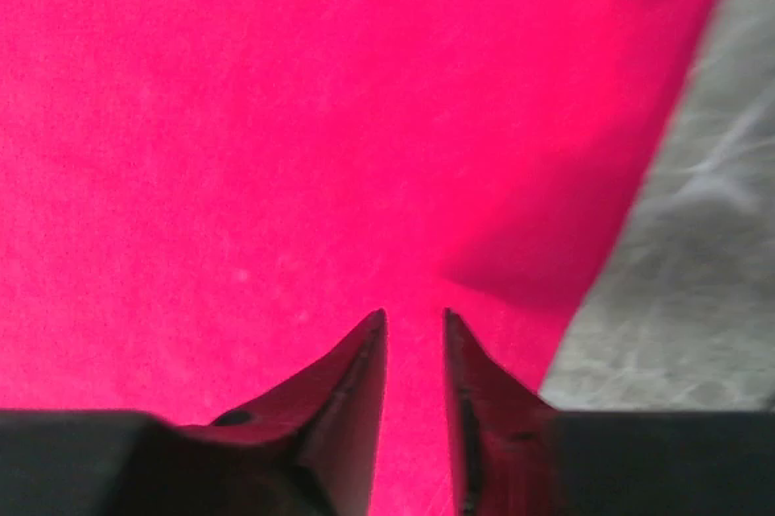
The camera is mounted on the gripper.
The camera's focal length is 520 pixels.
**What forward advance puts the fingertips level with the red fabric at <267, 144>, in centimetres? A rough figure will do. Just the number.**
5

